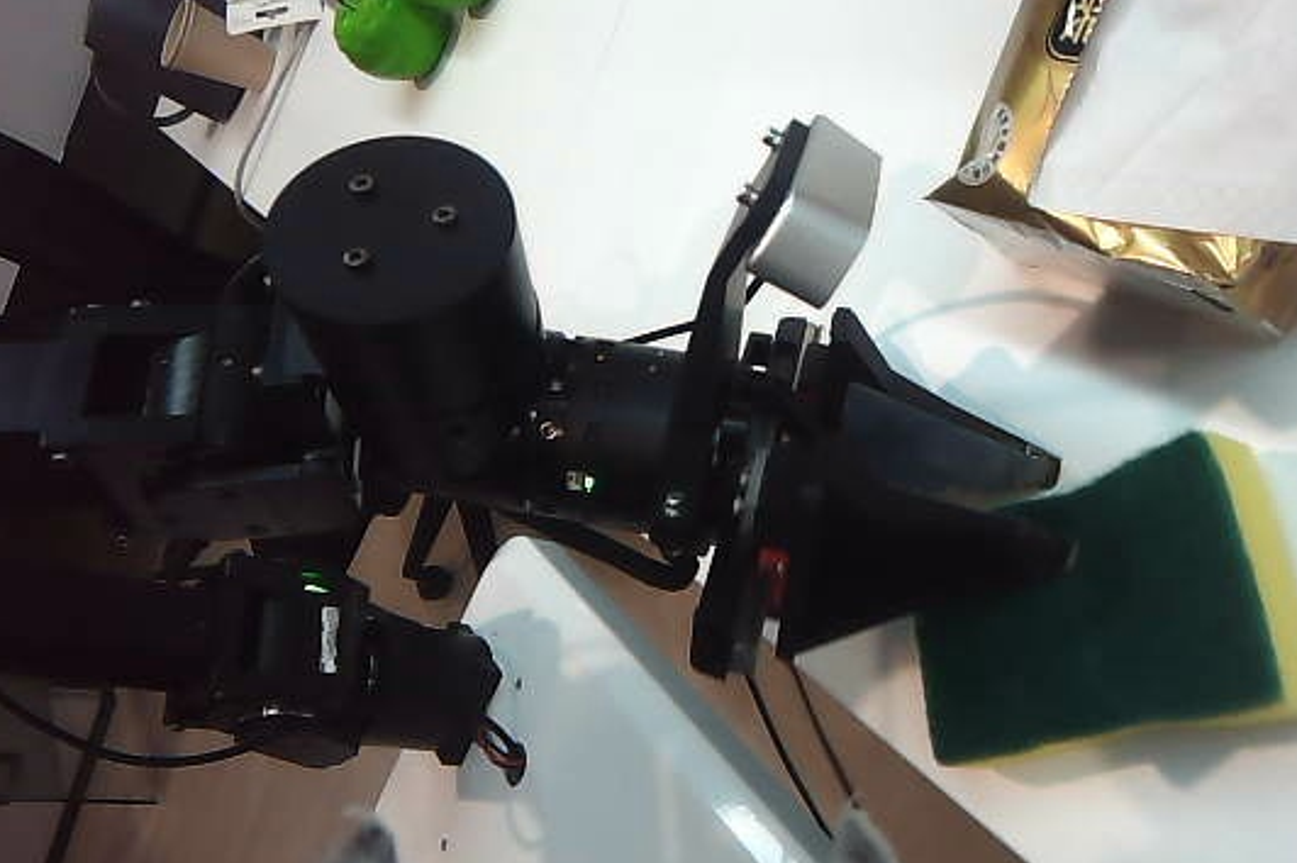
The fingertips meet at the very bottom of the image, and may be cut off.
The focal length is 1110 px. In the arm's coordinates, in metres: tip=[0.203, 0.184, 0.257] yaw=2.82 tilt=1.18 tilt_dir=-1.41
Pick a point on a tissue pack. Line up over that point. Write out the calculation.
Tissue pack: pixel (1200, 62)
Where the gripper would land: right of the image
Gap right in the image ≈ -0.006 m
Gap up in the image ≈ 0.186 m
Image right, in the arm's axes = (cos(yaw), sin(yaw)) = (cos(2.82), sin(2.82)) = (-0.949, 0.316)
Image up, in the arm's axes = (-sin(yaw), cos(yaw)) = (-0.316, -0.949)
Move = gap right × image right + gap up × image up = -0.006 × (-0.949, 0.316) + 0.186 × (-0.316, -0.949) = (-0.053, -0.178) m
Target = tip + move = (0.203, 0.184) + (-0.053, -0.178) = (0.150, 0.006) m
Distance to move = √((-0.053)² + (-0.178)²) = 0.186 m
Lined up before moving (within 0.02 m)? 0.186 ≥ 0.02, so no
